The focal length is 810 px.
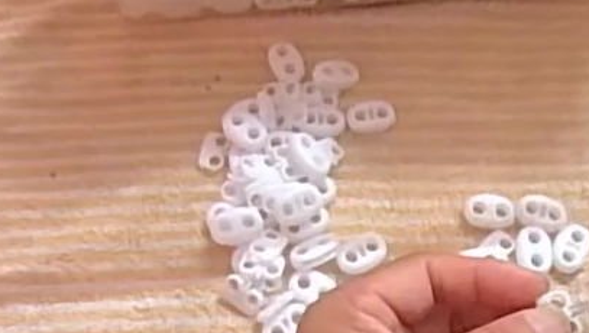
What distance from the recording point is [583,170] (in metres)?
0.37

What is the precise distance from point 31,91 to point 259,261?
140 mm

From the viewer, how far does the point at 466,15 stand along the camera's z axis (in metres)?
0.41

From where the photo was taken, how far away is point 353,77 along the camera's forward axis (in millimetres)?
387

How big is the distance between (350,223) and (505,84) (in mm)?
103

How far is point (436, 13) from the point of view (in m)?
0.41

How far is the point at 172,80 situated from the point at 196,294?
0.349 feet

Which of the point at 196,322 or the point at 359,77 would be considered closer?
the point at 196,322

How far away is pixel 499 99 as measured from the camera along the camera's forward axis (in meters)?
0.38

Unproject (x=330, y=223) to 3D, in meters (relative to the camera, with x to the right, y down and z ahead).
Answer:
(0.016, 0.025, 0.358)

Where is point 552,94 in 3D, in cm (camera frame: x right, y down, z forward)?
(12.3, -3.4, 38.4)

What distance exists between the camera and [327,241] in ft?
1.15

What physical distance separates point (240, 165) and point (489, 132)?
0.12 metres

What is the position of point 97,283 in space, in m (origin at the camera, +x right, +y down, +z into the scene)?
(-0.084, 0.050, 0.353)

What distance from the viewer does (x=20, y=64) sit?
39.5cm

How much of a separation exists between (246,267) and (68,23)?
15.7cm

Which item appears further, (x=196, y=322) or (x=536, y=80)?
(x=536, y=80)

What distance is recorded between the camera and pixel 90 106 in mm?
387

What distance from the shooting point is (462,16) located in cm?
40.4

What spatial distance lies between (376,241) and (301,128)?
0.06m

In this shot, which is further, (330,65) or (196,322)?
(330,65)
